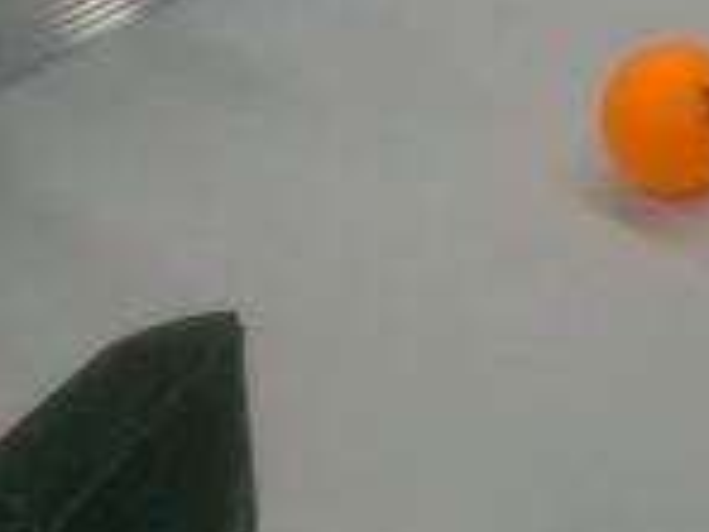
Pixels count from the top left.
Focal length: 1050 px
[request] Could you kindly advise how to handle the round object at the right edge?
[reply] Grip gently around its sides; it may roll
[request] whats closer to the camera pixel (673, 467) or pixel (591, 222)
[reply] pixel (673, 467)
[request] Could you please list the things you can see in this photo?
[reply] Orange ball, dark green cloth-like object, shiny clear or silvery item, pale grey surface
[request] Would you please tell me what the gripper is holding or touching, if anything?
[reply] No object can be seen being held by a gripper in this view.
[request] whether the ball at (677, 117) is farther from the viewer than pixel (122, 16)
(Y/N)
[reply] N
